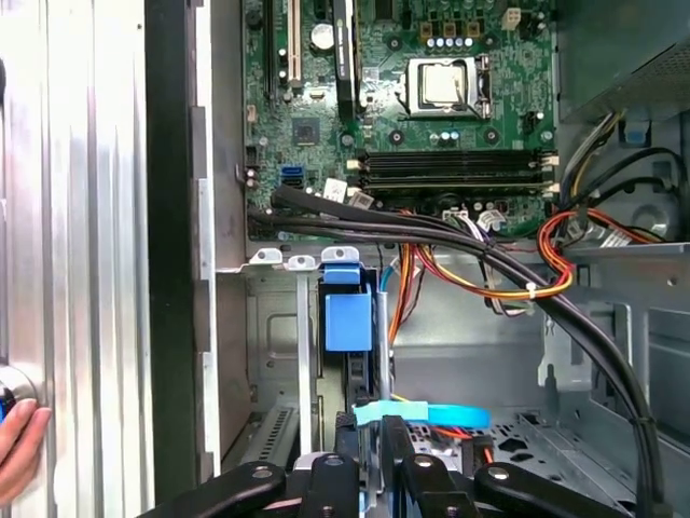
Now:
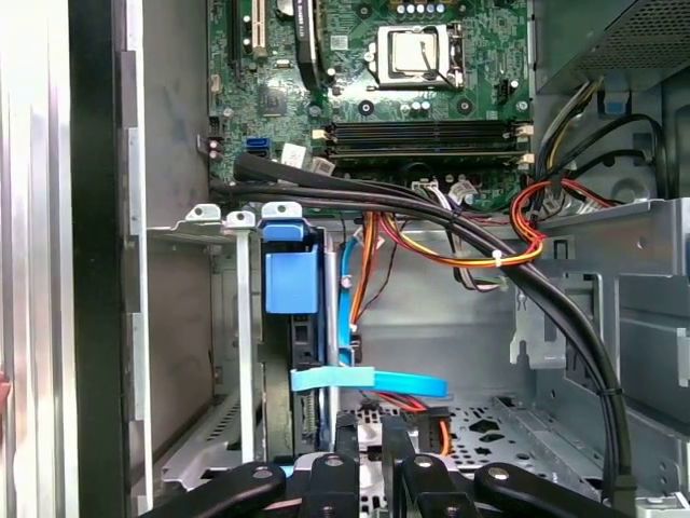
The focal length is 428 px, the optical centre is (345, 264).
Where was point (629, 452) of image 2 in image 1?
[662, 479]
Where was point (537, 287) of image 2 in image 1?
[569, 318]
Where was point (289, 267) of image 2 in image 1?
[347, 307]
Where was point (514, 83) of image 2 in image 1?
[540, 115]
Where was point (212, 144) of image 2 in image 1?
[250, 172]
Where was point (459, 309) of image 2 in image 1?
[485, 329]
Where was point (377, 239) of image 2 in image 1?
[413, 268]
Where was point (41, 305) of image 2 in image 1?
[81, 326]
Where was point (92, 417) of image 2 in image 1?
[167, 450]
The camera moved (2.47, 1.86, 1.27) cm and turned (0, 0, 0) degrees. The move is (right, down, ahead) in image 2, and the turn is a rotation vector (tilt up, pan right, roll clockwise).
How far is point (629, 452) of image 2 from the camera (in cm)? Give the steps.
Same point in image 1: (662, 479)
Lens distortion: small
Corrected for the turn = (662, 479) rotated by (0, 0, 0) degrees = (662, 479)
Disparity in x = 662 - 629 = 33 px
Pixels from centre = 662 - 345 = 317 px
Depth = (focal length · move right - pixels from centre · move ahead) / disparity = (428 · 2.47 - 317 · 1.27) / 33 = (1057.16 - 402.59) / 33 = 654.57 / 33 = 19.8 cm
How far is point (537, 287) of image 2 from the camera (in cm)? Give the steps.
Same point in image 1: (569, 318)
Lens distortion: small
Corrected for the turn = (569, 318) rotated by (0, 0, 0) degrees = (569, 318)
Disparity in x = 569 - 537 = 32 px
Pixels from centre = 569 - 345 = 224 px
Depth = (focal length · move right - pixels from centre · move ahead) / disparity = (428 · 2.47 - 224 · 1.27) / 32 = (1057.16 - 284.48) / 32 = 772.68 / 32 = 24.1 cm
